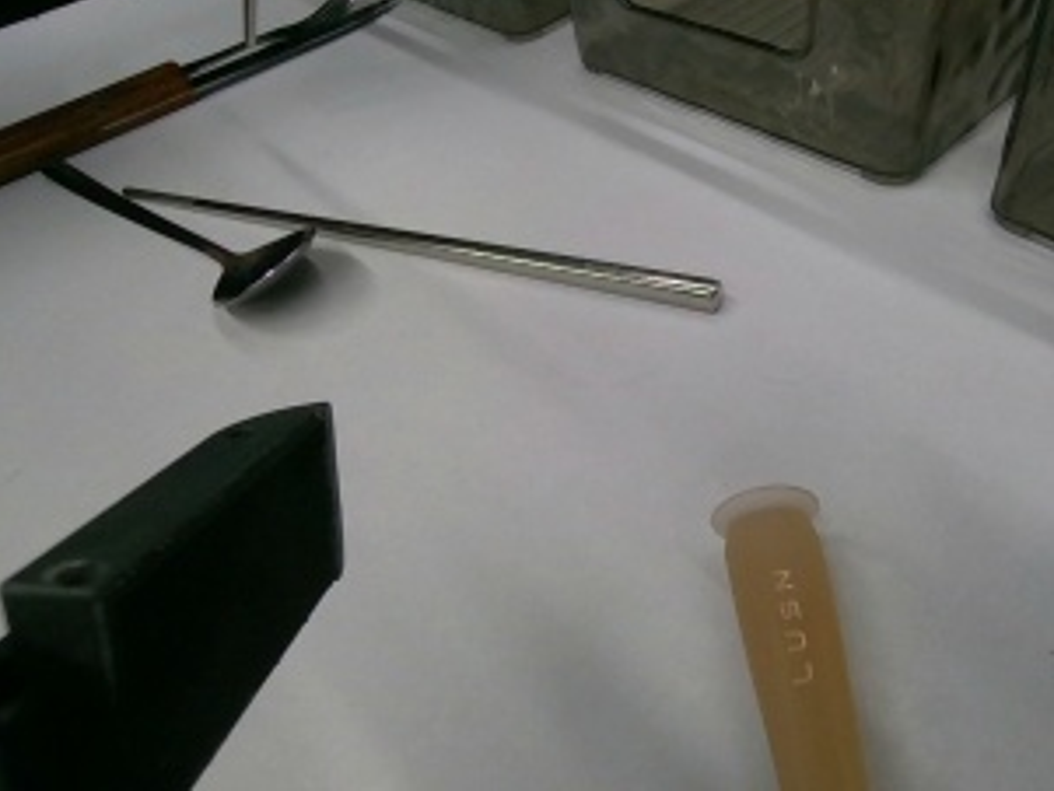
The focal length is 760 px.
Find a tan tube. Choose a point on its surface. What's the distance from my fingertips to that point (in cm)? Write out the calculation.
Where the fingertips would meet: pixel (686, 415), depth ≈ 11.2 cm
Tan tube: pixel (765, 519), depth ≈ 14.6 cm
Forward = object depth - fingertip depth = 14.6 - 11.2 = 3.4 cm
Right of the fingertips ≈ 1.8 cm
Down from the fingertips ≈ 2.2 cm
Straight-line distance = √(forward² + right² + down²) = √(3.4² + 1.8² + 2.2²) = 4.4 cm
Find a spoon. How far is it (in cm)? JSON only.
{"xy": [253, 267], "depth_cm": 23.1}
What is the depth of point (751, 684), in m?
0.138
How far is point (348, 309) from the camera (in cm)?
22.6
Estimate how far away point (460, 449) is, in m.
0.183
